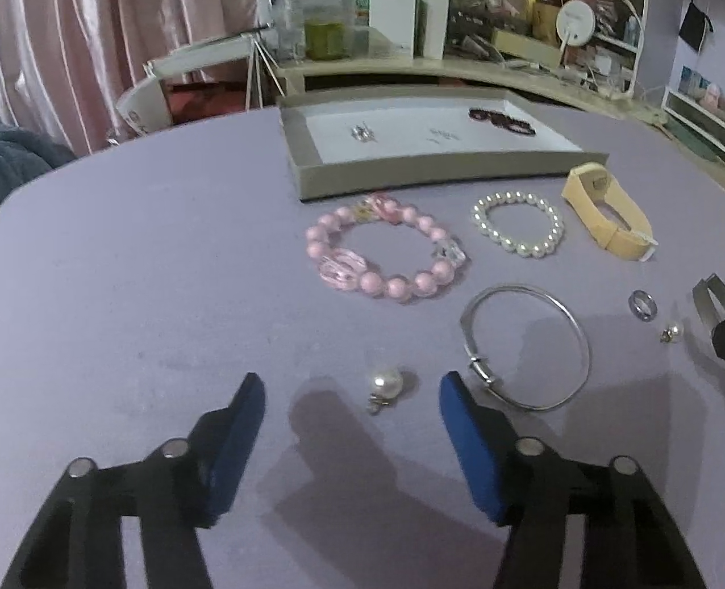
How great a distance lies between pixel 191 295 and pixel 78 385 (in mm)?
84

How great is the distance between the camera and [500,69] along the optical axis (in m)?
0.717

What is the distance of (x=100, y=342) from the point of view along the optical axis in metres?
0.152

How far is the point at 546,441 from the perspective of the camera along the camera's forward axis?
0.398ft

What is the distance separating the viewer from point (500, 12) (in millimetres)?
799

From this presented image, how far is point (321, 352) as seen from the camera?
153 mm

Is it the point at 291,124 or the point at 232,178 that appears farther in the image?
the point at 291,124

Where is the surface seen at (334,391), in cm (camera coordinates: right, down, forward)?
(-1.1, 4.0, 14.0)

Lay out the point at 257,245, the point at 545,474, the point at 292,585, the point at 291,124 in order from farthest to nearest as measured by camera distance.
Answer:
the point at 291,124
the point at 257,245
the point at 292,585
the point at 545,474

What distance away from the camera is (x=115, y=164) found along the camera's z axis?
0.313 m

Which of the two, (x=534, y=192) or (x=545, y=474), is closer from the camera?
(x=545, y=474)

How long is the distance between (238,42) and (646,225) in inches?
26.86

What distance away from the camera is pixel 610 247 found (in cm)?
20.1

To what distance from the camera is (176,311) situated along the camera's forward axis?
0.168 metres

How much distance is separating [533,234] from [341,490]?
192mm

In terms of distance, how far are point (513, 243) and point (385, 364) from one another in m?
0.112

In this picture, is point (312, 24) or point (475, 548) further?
point (312, 24)

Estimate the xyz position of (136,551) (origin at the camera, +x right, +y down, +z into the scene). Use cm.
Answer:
(-8.7, 10.0, 8.6)

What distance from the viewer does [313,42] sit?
2.008 ft

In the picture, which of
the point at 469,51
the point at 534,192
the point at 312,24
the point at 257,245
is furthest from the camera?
the point at 469,51

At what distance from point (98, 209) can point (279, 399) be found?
0.862 feet

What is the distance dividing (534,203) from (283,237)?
182 millimetres

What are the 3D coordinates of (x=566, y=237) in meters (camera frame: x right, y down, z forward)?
(0.143, -0.040, 0.212)
